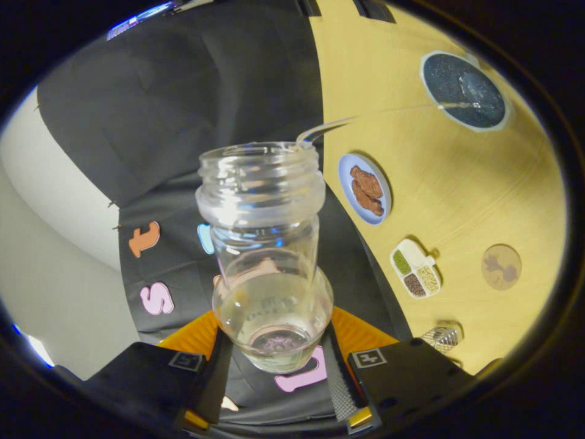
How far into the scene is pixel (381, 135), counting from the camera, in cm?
31.2cm
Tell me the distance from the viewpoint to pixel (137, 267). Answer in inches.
35.0in
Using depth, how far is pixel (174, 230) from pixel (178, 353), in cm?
104.7cm
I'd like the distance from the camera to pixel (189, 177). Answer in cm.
101.0cm
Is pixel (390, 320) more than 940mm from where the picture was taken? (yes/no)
no
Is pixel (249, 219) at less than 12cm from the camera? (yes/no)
yes
